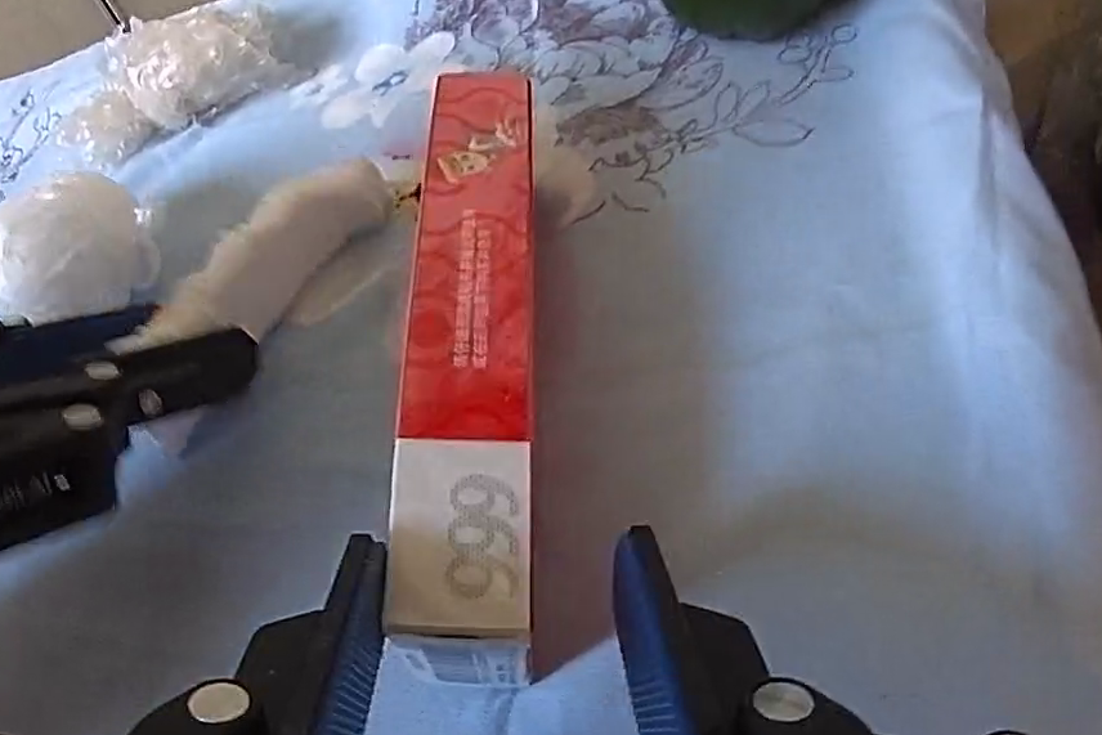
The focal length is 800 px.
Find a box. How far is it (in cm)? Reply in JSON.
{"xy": [456, 613], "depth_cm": 11.8}
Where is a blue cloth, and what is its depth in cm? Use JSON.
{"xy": [820, 352], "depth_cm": 16.5}
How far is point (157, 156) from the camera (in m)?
0.289
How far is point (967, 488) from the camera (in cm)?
13.6
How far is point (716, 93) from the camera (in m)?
0.221
